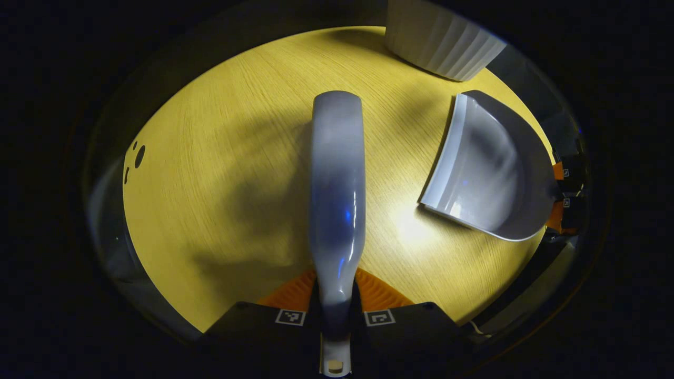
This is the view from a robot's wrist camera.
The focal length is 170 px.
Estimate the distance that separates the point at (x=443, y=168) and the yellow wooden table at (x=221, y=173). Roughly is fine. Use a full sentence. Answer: In the real scene, the point at (x=443, y=168) and the yellow wooden table at (x=221, y=173) are separated by 0.20 m, point to point.
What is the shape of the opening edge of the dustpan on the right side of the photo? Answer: Nearly straight, slightly curved
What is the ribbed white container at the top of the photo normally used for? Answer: It is normally used for holding items or waste.
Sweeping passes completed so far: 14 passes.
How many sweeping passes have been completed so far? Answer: A total of 14 passes have been completed so far.
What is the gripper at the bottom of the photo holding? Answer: A grey-white handled tool
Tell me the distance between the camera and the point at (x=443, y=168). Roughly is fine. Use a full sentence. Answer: From where the picture was taken, the point at (x=443, y=168) is about 0.13 m away.
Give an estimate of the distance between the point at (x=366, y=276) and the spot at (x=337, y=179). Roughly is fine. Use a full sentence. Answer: The Euclidean distance from the point at (x=366, y=276) to the spot at (x=337, y=179) measures 0.08 m.
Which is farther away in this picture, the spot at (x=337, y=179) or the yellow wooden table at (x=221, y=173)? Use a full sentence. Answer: Given the spot at (x=337, y=179) and the yellow wooden table at (x=221, y=173), the farther one from the lens is the yellow wooden table.
